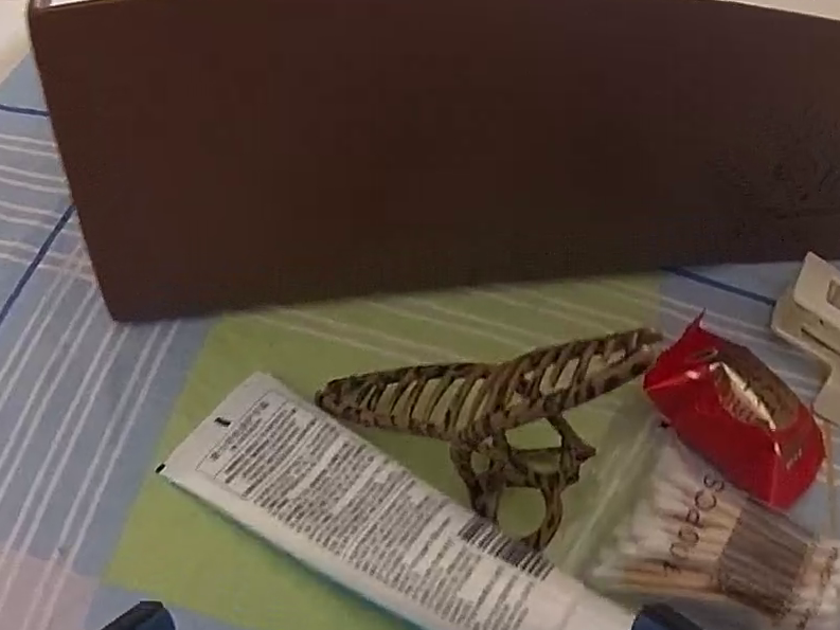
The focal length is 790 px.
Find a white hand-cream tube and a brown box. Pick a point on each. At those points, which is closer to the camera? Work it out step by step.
White hand-cream tube: pixel (281, 467), depth: about 20.9 cm
Brown box: pixel (363, 22), depth: about 15.9 cm
Comparison: 15.9 < 20.9
Closer: brown box
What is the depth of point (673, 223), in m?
0.246
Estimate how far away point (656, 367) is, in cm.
22.8
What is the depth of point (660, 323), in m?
0.262
